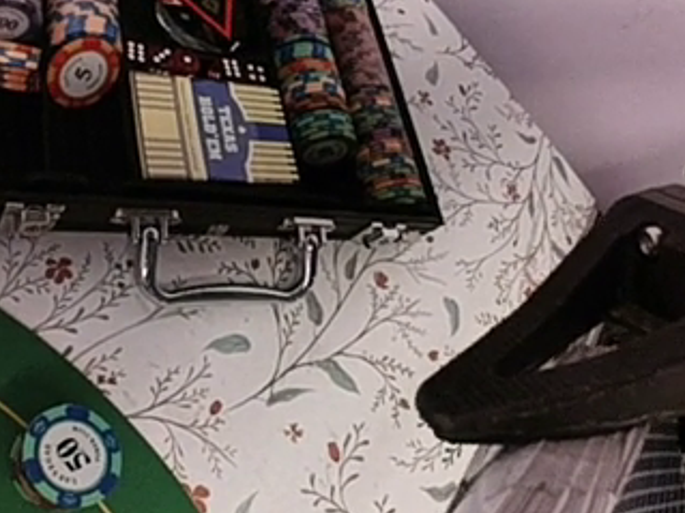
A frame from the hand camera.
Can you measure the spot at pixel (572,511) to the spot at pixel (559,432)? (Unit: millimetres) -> About 21 mm.
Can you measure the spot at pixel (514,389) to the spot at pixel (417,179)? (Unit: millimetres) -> About 328 mm.
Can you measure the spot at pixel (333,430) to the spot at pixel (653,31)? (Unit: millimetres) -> About 464 mm.
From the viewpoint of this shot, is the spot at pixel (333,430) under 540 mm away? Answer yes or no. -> Yes
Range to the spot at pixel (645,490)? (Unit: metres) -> It's 0.117 m away.
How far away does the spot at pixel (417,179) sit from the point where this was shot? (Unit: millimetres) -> 441 mm.
